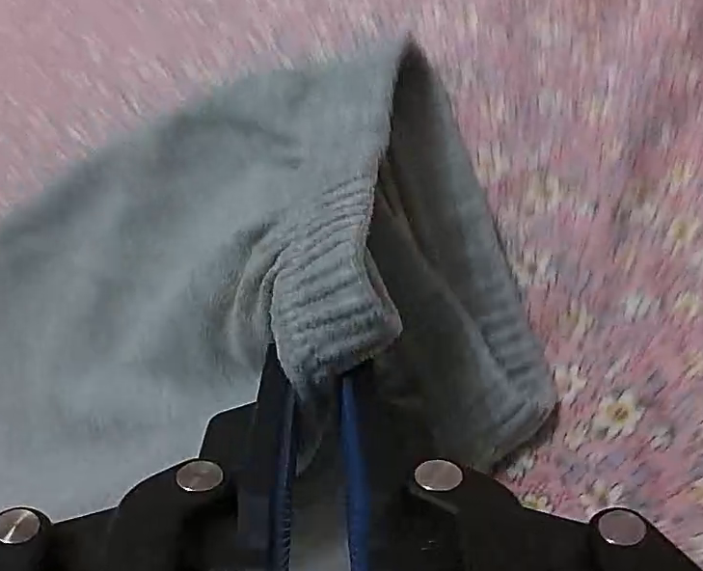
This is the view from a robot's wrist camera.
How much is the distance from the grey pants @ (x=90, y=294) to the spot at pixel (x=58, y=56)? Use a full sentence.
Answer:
The actual distance between the grey pants @ (x=90, y=294) and the spot at pixel (x=58, y=56) is close to 162 millimetres.
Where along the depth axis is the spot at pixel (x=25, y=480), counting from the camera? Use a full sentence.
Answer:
Relative to the camera, the spot at pixel (x=25, y=480) sits at a depth of 176 millimetres.
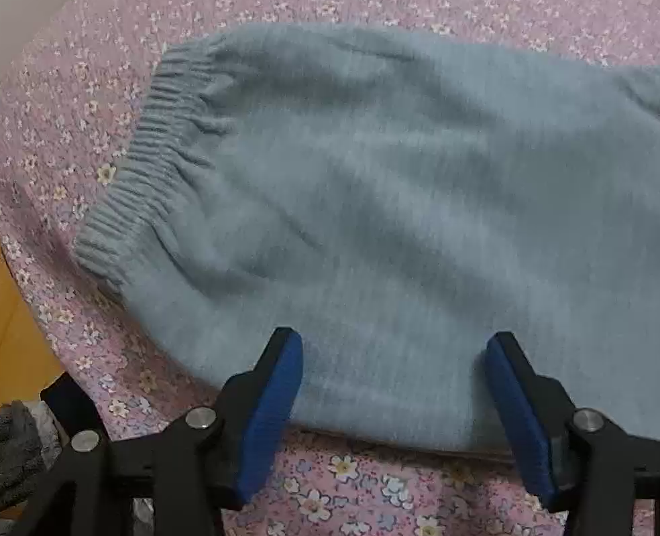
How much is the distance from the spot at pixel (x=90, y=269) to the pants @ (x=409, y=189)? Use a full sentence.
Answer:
The actual distance between the spot at pixel (x=90, y=269) and the pants @ (x=409, y=189) is close to 118 millimetres.
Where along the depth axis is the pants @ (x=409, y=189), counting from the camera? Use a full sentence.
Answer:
Relative to the camera, the pants @ (x=409, y=189) sits at a depth of 135 millimetres.
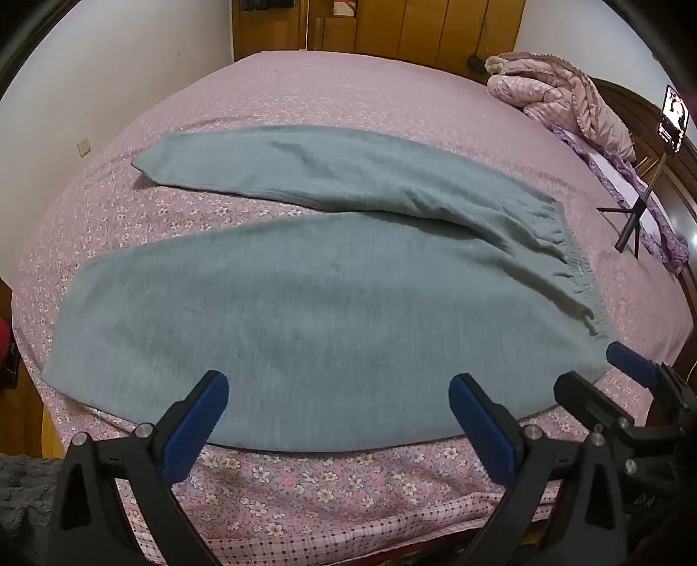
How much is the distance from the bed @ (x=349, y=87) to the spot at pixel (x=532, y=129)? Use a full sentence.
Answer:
The actual distance between the bed @ (x=349, y=87) and the spot at pixel (x=532, y=129) is close to 686 millimetres.
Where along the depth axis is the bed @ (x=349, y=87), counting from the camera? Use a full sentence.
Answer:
Relative to the camera, the bed @ (x=349, y=87) sits at a depth of 488 millimetres.
